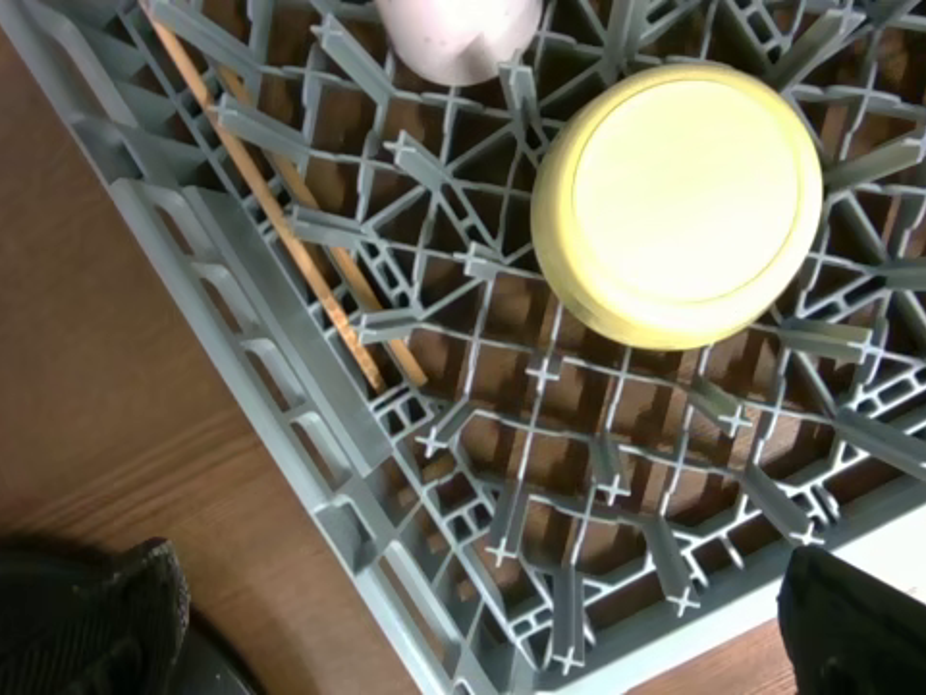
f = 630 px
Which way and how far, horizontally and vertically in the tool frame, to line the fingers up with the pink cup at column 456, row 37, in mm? You'd move 11 millimeters left and 80 millimeters up.
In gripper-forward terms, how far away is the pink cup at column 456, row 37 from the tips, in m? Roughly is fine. About 0.22 meters, forward only.
